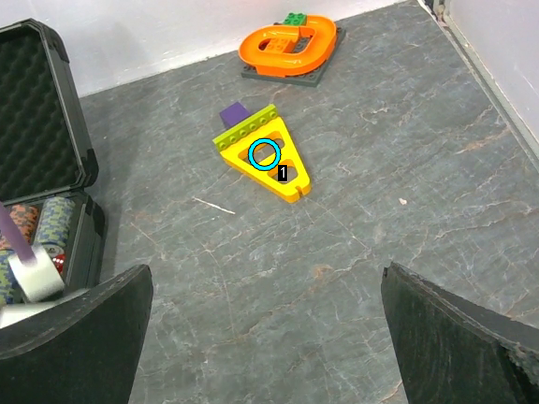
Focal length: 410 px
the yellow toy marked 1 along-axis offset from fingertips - 33.3 centimetres
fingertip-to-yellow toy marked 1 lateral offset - left by 0.6 centimetres
